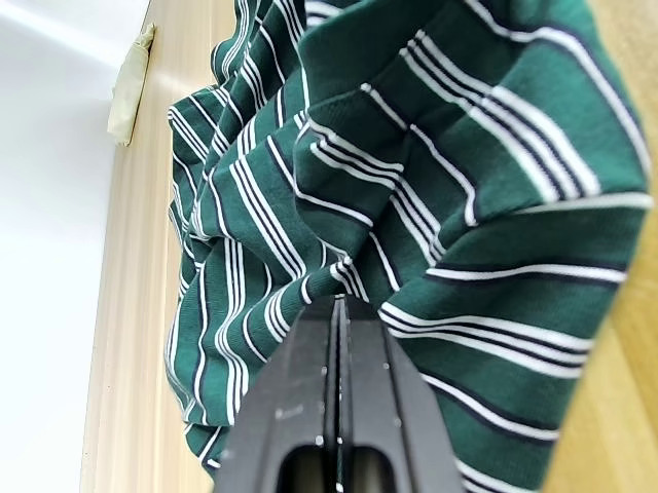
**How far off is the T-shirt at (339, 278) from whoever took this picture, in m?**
The camera is 0.110 metres from the T-shirt at (339, 278).

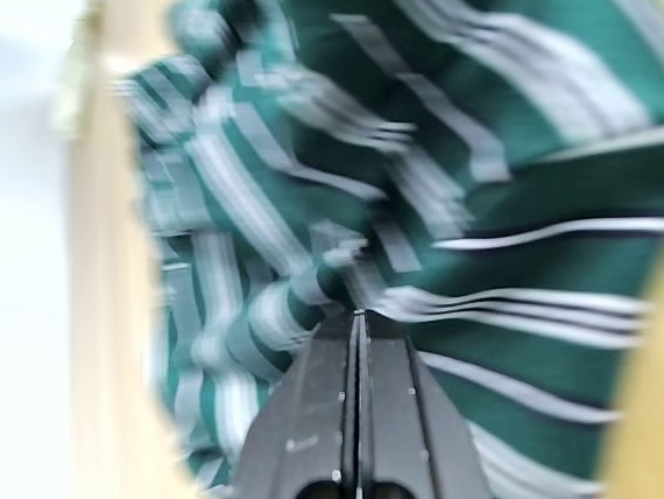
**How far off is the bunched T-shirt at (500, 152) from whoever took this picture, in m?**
The camera is 0.094 metres from the bunched T-shirt at (500, 152).

